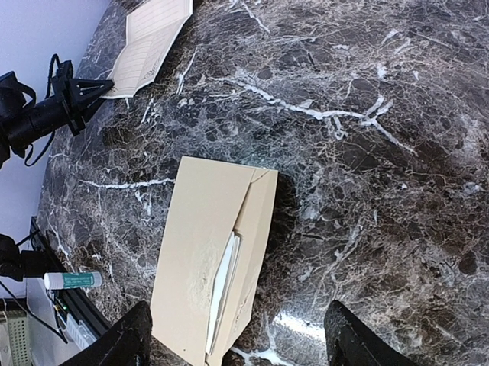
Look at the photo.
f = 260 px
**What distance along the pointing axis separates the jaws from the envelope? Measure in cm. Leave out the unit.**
15.1

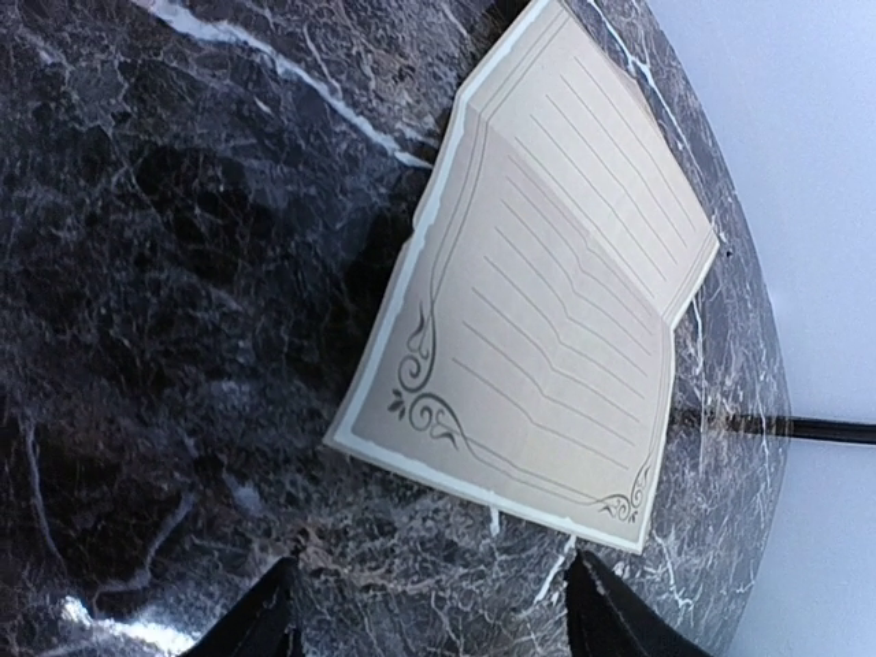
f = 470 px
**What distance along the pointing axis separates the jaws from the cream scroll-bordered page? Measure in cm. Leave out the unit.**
7.5

